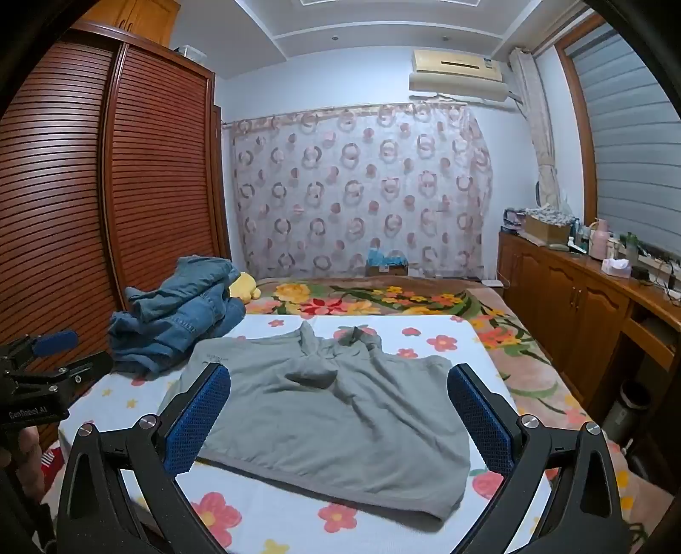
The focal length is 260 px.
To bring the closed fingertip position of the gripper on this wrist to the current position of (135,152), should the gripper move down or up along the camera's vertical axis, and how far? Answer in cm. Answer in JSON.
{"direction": "up", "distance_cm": 59.9}

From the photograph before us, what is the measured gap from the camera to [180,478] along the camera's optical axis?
0.586ft

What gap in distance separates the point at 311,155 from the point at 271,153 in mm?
368

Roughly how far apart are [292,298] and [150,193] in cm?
86.8

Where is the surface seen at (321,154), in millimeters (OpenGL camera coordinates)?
(-128, 1144, -2011)

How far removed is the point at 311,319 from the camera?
514mm

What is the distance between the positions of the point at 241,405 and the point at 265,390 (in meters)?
0.038

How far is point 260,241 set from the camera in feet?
7.720

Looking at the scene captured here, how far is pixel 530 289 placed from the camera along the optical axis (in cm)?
146.2

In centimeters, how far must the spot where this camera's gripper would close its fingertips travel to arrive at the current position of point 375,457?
15.3

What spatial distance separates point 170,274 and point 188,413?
1216mm

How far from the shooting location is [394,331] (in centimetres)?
45.2

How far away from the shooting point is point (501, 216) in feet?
6.188

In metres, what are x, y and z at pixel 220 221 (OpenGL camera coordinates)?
(-0.713, 0.424, -1.477)

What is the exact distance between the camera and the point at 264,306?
48.61 inches

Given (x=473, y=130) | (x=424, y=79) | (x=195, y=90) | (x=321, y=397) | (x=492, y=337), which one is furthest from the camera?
(x=473, y=130)

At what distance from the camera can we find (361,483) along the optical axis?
18.8 centimetres

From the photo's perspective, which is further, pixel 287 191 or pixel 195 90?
pixel 287 191

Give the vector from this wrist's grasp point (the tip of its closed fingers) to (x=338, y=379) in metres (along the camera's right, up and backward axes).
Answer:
(0.000, -0.073, -0.187)

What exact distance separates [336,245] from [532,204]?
181.9 centimetres

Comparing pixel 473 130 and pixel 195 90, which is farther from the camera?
pixel 473 130

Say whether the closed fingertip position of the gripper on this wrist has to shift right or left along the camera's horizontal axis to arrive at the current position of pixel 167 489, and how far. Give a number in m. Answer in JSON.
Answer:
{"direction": "left", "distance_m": 0.040}

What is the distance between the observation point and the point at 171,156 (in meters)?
0.952

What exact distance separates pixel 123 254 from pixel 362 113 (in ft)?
6.553

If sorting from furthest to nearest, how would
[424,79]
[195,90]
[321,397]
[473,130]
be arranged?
[473,130] > [424,79] > [195,90] > [321,397]

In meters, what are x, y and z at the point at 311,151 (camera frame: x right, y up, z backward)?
(-0.212, 1.171, -2.015)

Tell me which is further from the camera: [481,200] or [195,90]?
[481,200]
